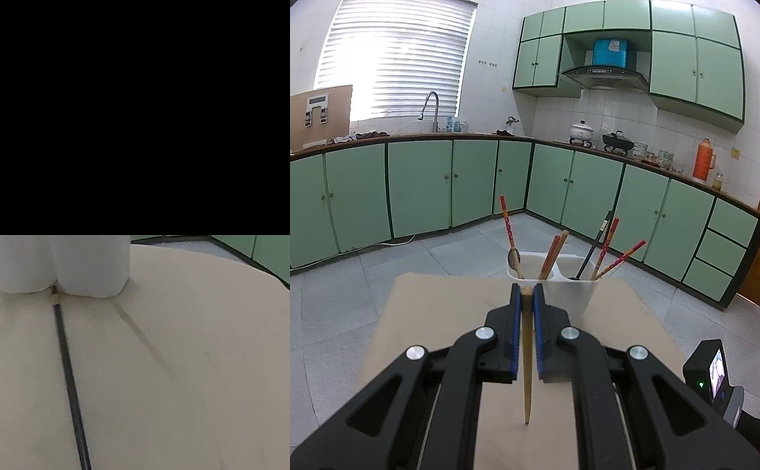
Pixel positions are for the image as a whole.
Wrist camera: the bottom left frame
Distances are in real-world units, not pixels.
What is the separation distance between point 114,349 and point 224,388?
0.267ft

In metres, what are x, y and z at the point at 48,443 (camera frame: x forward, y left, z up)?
(0.128, 0.053, -0.049)

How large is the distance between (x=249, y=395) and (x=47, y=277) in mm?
214

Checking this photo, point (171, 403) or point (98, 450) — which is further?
point (171, 403)

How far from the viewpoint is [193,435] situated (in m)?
0.137

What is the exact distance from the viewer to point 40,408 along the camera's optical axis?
5.71 inches

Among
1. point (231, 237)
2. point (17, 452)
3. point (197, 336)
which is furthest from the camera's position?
point (231, 237)

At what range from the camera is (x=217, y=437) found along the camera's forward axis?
13.8cm

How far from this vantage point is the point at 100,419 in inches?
5.59

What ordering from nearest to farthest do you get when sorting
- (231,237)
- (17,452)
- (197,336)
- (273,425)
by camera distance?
(17,452) → (273,425) → (197,336) → (231,237)

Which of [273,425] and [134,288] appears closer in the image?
[273,425]

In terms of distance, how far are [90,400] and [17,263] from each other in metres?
0.168

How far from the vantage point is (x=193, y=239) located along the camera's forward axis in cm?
192.2

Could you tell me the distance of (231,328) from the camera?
21.4 centimetres

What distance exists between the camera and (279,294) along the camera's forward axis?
0.279m

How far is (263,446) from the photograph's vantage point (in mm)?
135

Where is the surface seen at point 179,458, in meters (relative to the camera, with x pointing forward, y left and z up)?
(0.127, -0.020, -0.054)

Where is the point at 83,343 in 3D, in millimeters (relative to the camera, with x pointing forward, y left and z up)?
(190, 46, 8)

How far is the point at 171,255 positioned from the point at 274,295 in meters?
0.138

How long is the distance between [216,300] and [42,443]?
0.665ft

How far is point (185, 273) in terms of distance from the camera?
286 millimetres

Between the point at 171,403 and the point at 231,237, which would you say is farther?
the point at 231,237

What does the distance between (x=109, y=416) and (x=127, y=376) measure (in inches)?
1.28
